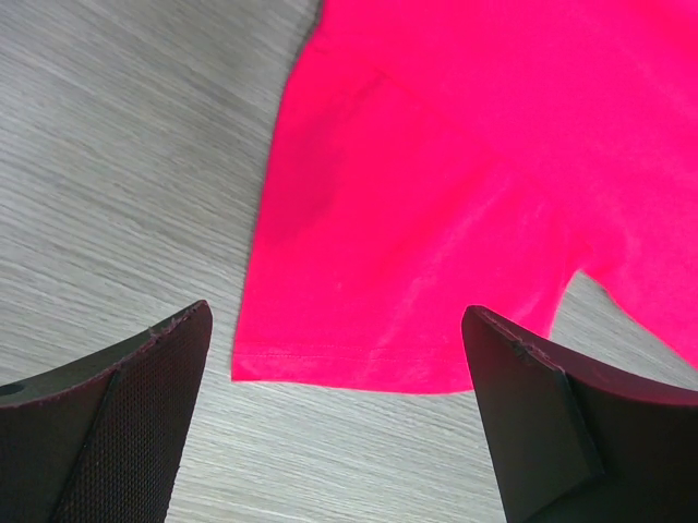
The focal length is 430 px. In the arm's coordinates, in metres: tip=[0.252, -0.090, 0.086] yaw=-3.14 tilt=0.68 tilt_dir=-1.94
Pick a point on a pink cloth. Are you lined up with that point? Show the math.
Pink cloth: pixel (473, 151)
Going straight down, the gripper lands at: (300, 265)
Error right in the image ~ 0.092 m
Error up in the image ~ 0.057 m
Image right, in the arm's axes = (cos(yaw), sin(yaw)) = (cos(-3.14), sin(-3.14)) = (-1.000, -0.002)
Image up, in the arm's axes = (-sin(yaw), cos(yaw)) = (0.002, -1.000)
Move = error right * image right + error up * image up = 0.092 * (-1.000, -0.002) + 0.057 * (0.002, -1.000) = (-0.092, -0.057) m
Target = tip + move = (0.252, -0.090) + (-0.092, -0.057) = (0.160, -0.147) m
Distance to move = sqrt((-0.092)**2 + (-0.057)**2) = 0.108 m
Lined up (within 0.02 m)? 0.108 >= 0.02, so no
